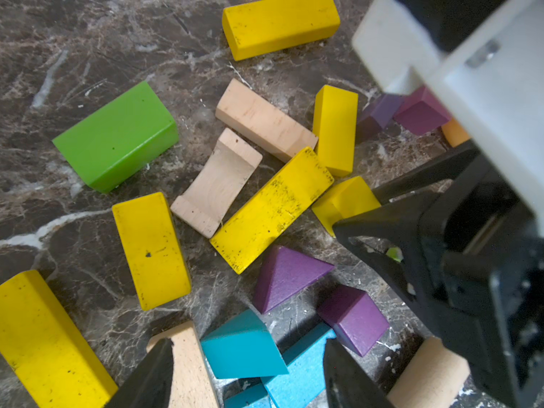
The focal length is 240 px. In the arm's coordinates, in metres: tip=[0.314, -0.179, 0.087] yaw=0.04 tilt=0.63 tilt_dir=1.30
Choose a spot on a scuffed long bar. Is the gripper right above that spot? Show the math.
Scuffed long bar: pixel (272, 209)
Going straight down, the gripper lands at: (224, 305)
Gap right in the image ≈ 0.028 m
Gap up in the image ≈ 0.061 m
Image right, in the arm's axes = (cos(yaw), sin(yaw)) = (cos(0.04), sin(0.04)) = (0.999, 0.040)
Image up, in the arm's axes = (-sin(yaw), cos(yaw)) = (-0.040, 0.999)
Move = gap right × image right + gap up × image up = 0.028 × (0.999, 0.040) + 0.061 × (-0.040, 0.999) = (0.026, 0.062) m
Target = tip + move = (0.314, -0.179) + (0.026, 0.062) = (0.340, -0.117) m
Length of the move = √(0.026² + 0.062²) = 0.067 m
Lined up (within 0.02 m)? 0.067 ≥ 0.02, so no
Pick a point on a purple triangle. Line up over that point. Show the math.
Purple triangle: pixel (287, 276)
Going straight down, the gripper lands at: (224, 305)
Gap right in the image ≈ 0.035 m
Gap up in the image ≈ 0.022 m
Image right, in the arm's axes = (cos(yaw), sin(yaw)) = (cos(0.04), sin(0.04)) = (0.999, 0.040)
Image up, in the arm's axes = (-sin(yaw), cos(yaw)) = (-0.040, 0.999)
Move = gap right × image right + gap up × image up = 0.035 × (0.999, 0.040) + 0.022 × (-0.040, 0.999) = (0.034, 0.023) m
Target = tip + move = (0.314, -0.179) + (0.034, 0.023) = (0.348, -0.156) m
Length of the move = √(0.034² + 0.023²) = 0.041 m
Lined up before the move (within 0.02 m)? 0.041 ≥ 0.02, so no
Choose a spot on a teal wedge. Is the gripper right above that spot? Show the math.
Teal wedge: pixel (241, 352)
Going straight down, the gripper lands at: (224, 305)
Gap right in the image ≈ 0.008 m
Gap up in the image ≈ -0.021 m
Image right, in the arm's axes = (cos(yaw), sin(yaw)) = (cos(0.04), sin(0.04)) = (0.999, 0.040)
Image up, in the arm's axes = (-sin(yaw), cos(yaw)) = (-0.040, 0.999)
Move = gap right × image right + gap up × image up = 0.008 × (0.999, 0.040) + (-0.021) × (-0.040, 0.999) = (0.009, -0.021) m
Target = tip + move = (0.314, -0.179) + (0.009, -0.021) = (0.323, -0.200) m
Length of the move = √(0.009² + (-0.021)²) = 0.023 m
Lined up (within 0.02 m)? 0.023 ≥ 0.02, so no
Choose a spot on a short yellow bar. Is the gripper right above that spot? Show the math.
Short yellow bar: pixel (335, 129)
Going straight down, the gripper lands at: (224, 305)
Gap right in the image ≈ 0.082 m
Gap up in the image ≈ 0.122 m
Image right, in the arm's axes = (cos(yaw), sin(yaw)) = (cos(0.04), sin(0.04)) = (0.999, 0.040)
Image up, in the arm's axes = (-sin(yaw), cos(yaw)) = (-0.040, 0.999)
Move = gap right × image right + gap up × image up = 0.082 × (0.999, 0.040) + 0.122 × (-0.040, 0.999) = (0.077, 0.125) m
Target = tip + move = (0.314, -0.179) + (0.077, 0.125) = (0.391, -0.054) m
Length of the move = √(0.077² + 0.125²) = 0.147 m
Lined up (within 0.02 m)? 0.147 ≥ 0.02, so no
